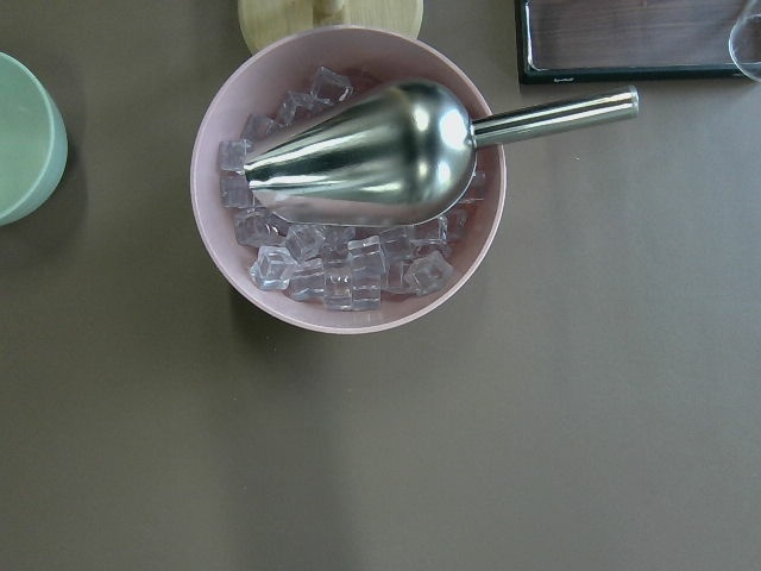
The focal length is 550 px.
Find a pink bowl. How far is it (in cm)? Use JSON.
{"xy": [283, 66], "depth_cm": 37.3}
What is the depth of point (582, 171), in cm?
44.5
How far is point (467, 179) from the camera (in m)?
0.348
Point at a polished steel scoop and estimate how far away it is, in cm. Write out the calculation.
Position in the image: (387, 159)
Opposite edges: (416, 80), (465, 189)
Apparent size = sqrt((465 - 416)^2 + (189 - 80)^2) = 120 px
Physical size: about 7.4 cm
Depth = focal length * physical size / apparent size = 550 * 7.4 / 120 = 33.9 cm
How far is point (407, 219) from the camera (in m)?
0.358
